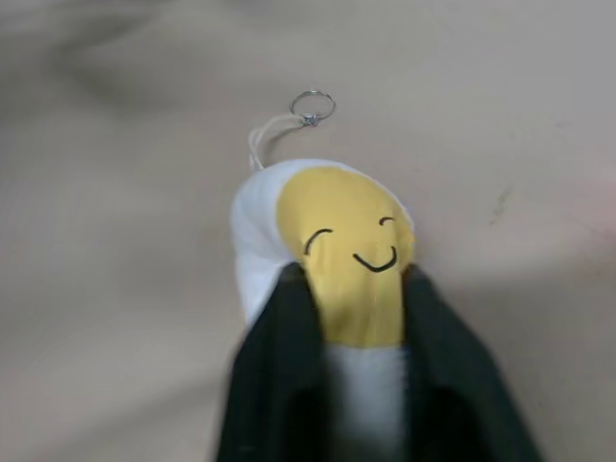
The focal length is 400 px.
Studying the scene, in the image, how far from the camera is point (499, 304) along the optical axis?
0.11 metres

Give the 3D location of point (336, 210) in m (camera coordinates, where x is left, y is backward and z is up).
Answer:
(-0.005, -0.077, 0.004)

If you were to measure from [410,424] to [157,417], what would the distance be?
0.222 feet

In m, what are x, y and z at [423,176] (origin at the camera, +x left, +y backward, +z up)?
(-0.041, -0.142, 0.019)

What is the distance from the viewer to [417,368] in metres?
0.06

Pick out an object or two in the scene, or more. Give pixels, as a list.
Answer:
- small metal key ring [313,106]

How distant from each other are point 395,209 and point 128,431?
0.09 metres

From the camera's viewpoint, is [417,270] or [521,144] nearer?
[417,270]

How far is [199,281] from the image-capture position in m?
0.12

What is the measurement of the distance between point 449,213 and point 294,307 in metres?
0.08

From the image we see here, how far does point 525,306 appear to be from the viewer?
0.11 m

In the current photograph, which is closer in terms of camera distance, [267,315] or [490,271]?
[267,315]

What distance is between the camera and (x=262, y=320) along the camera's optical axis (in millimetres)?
71

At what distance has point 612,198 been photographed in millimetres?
130

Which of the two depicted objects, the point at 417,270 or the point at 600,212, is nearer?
the point at 417,270

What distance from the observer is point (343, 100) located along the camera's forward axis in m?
0.17

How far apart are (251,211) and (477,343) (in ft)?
0.20

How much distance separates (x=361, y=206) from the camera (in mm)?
78
